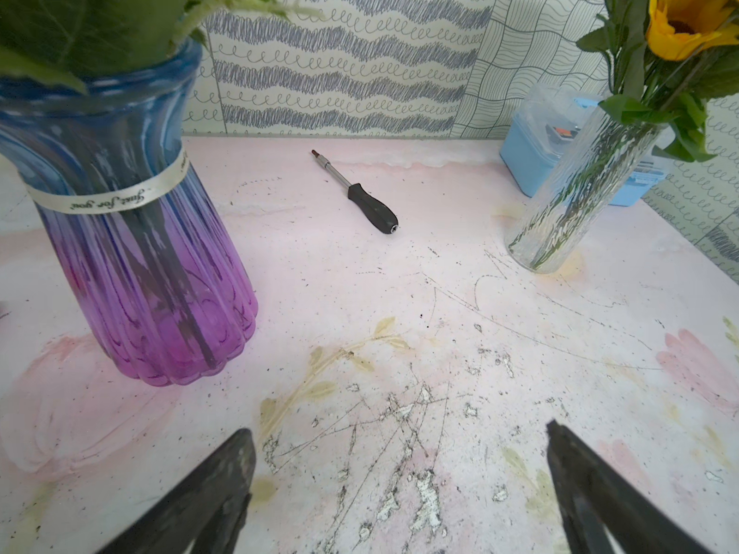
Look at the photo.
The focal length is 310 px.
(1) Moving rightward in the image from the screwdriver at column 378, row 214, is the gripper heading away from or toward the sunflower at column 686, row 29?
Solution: Toward
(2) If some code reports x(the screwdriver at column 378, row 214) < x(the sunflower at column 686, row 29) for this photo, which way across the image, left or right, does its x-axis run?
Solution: Right
